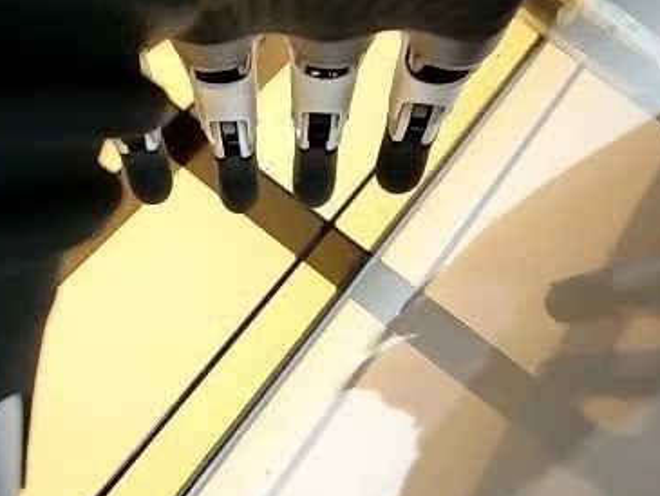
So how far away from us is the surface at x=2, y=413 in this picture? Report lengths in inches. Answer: approx. 2.4 inches
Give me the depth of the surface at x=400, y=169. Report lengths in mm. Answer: approx. 183 millimeters
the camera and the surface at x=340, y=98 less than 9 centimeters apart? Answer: nope
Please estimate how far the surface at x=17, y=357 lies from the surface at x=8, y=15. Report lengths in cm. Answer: approx. 3.5 centimeters
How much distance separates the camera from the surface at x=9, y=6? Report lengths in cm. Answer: approx. 5.0 centimeters
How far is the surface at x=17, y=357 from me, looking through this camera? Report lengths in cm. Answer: approx. 6.1 centimeters
